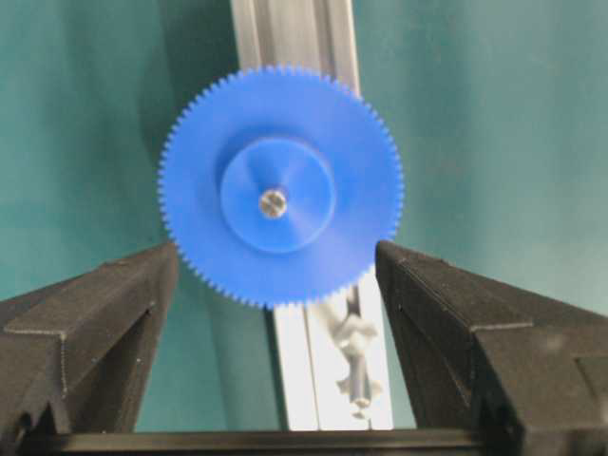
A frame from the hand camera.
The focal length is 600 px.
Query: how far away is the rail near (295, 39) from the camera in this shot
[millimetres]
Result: 318 mm
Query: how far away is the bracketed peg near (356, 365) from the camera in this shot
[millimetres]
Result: 348 mm
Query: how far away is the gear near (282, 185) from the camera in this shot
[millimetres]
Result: 299 mm
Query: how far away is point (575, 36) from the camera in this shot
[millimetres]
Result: 327 mm
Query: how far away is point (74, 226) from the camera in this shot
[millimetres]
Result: 378 mm
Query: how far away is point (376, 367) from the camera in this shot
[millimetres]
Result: 354 mm
